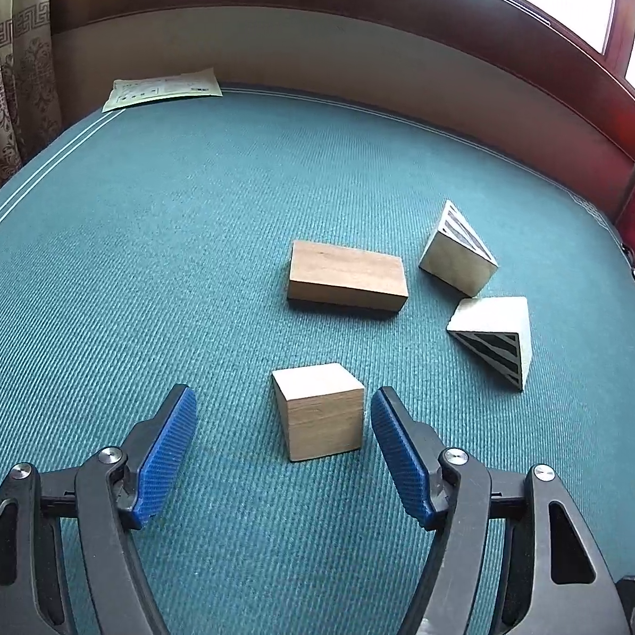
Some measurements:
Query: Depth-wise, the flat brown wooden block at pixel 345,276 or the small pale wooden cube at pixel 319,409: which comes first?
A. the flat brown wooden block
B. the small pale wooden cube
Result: B
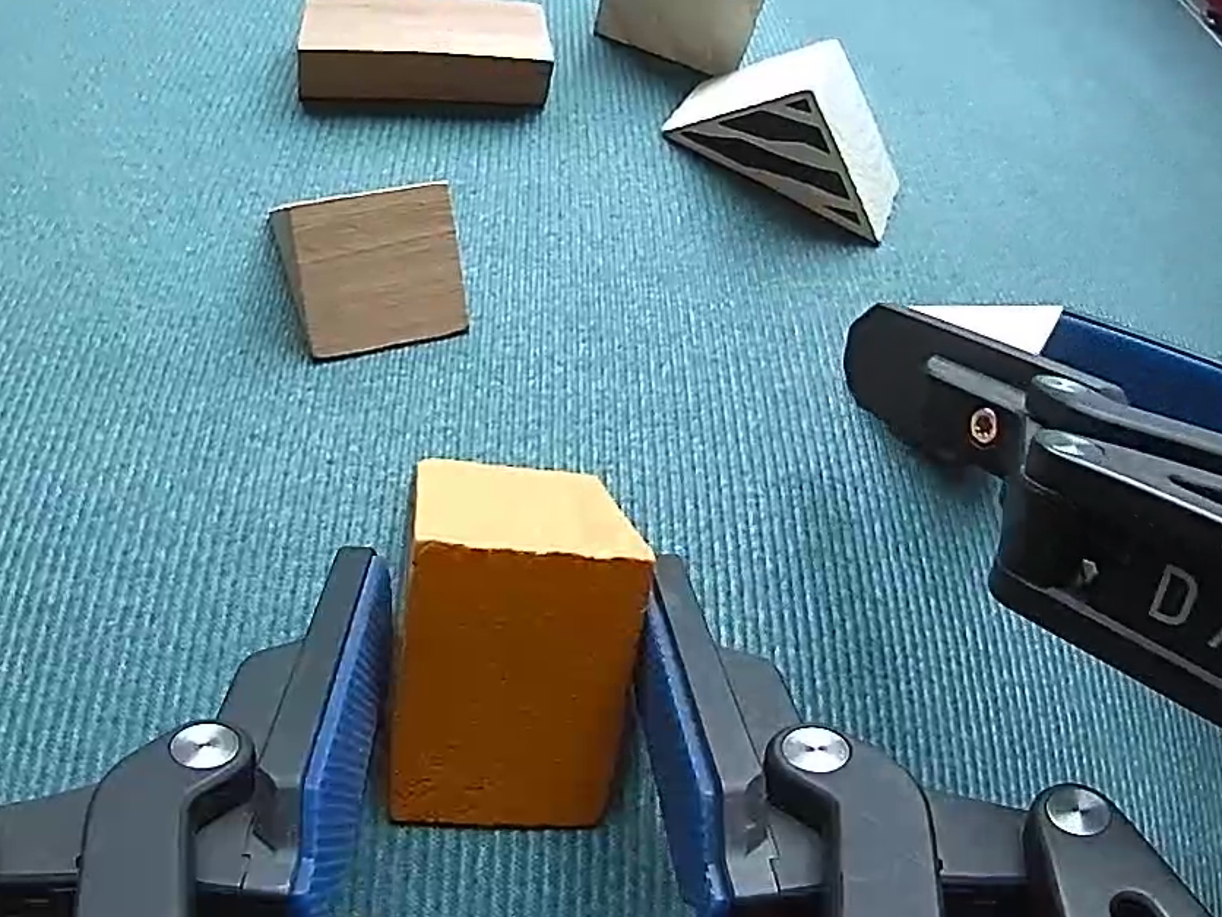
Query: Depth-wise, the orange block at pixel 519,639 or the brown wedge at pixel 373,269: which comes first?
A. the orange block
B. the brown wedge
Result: A
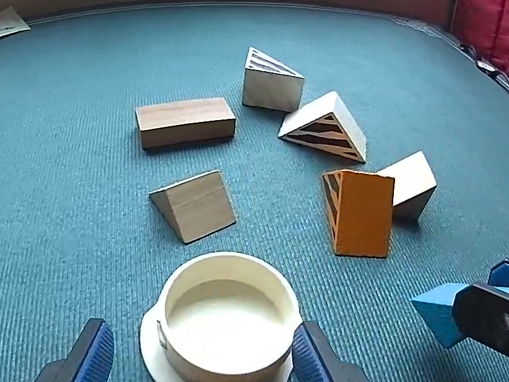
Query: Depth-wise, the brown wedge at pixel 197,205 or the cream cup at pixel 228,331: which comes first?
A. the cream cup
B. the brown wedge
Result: A
